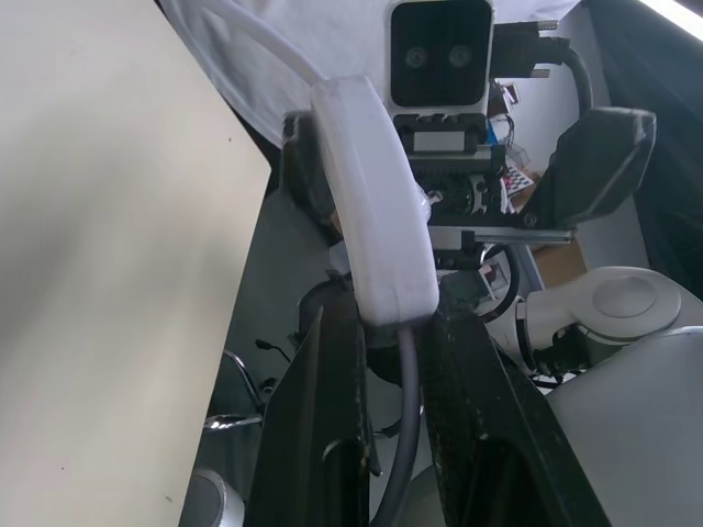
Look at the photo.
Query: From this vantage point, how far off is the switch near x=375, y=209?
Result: 3.1 inches, roughly.
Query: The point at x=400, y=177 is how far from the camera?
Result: I'd say 3.2 inches.
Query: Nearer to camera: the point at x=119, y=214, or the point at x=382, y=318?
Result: It looks like the point at x=382, y=318 is nearer.
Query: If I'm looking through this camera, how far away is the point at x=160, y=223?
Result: Somewhere near 13.3 inches.
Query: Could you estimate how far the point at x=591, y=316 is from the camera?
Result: 12.5 inches.
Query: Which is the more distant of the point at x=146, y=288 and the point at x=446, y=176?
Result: I'd go with the point at x=146, y=288.
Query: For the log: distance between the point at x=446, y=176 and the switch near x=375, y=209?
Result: Roughly 4.5 inches in a straight line.
